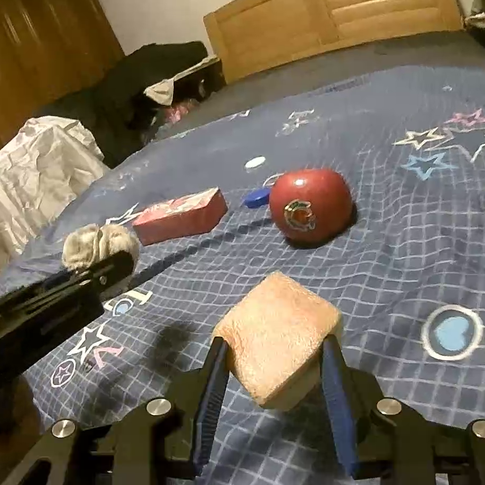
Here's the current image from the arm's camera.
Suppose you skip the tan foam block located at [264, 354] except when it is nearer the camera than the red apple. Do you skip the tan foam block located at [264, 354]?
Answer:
no
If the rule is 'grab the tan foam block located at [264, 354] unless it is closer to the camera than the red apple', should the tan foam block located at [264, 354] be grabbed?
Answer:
no
